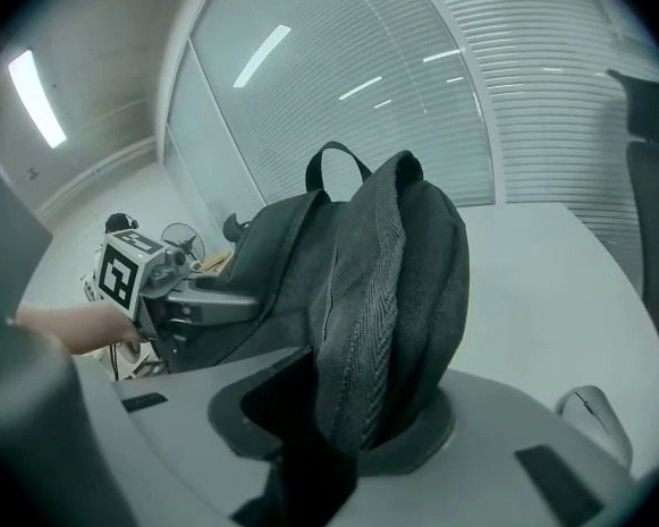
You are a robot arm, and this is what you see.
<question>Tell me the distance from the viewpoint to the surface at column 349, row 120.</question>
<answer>0.483 m</answer>
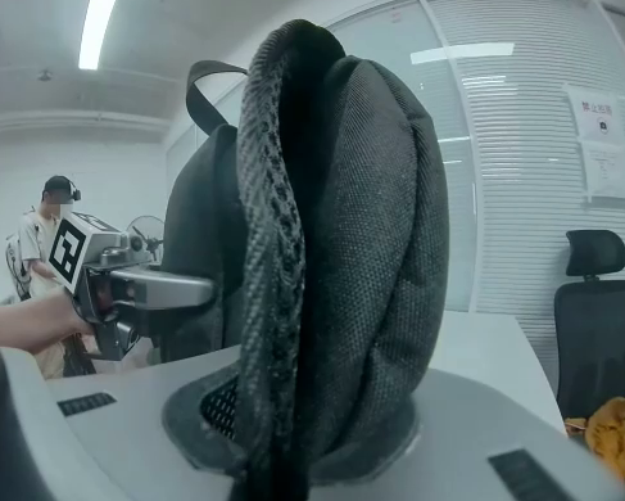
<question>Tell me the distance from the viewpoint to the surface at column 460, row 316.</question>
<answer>0.724 m</answer>
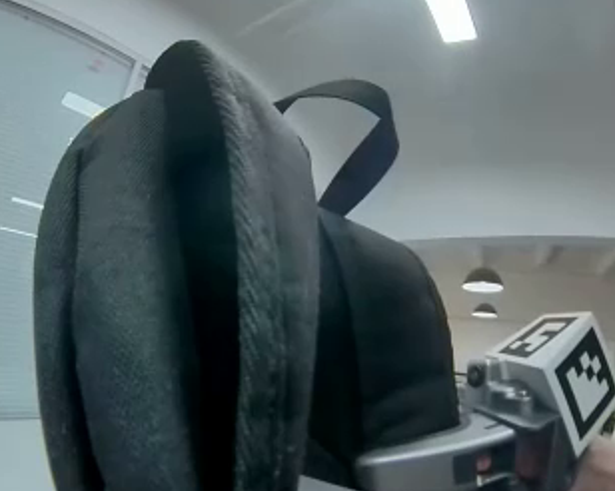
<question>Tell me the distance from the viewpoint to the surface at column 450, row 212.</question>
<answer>2.683 m</answer>
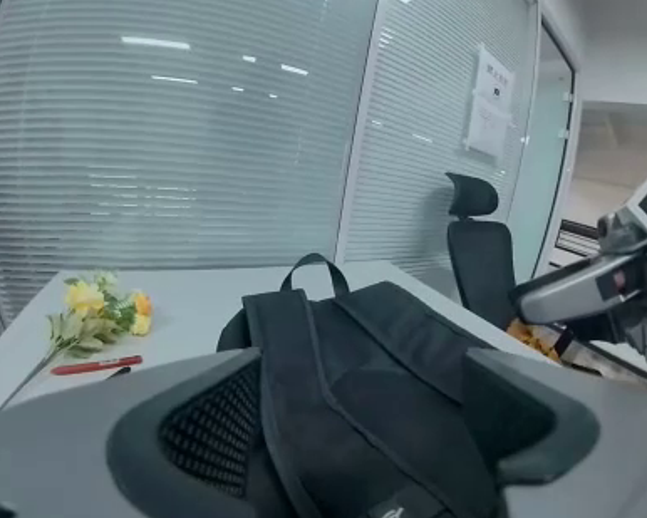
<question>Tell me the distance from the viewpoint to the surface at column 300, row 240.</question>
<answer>0.778 m</answer>
